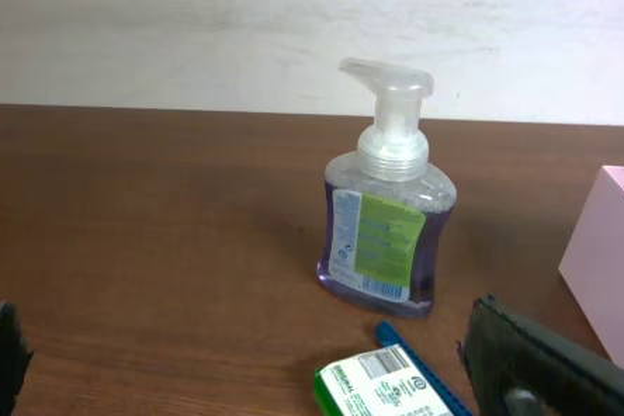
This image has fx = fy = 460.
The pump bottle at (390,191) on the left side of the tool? nope
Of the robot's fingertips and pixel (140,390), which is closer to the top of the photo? the robot's fingertips
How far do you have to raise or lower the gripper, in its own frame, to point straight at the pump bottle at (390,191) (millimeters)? 63 mm down
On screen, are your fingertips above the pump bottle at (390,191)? nope
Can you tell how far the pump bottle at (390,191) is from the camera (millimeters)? about 272 mm
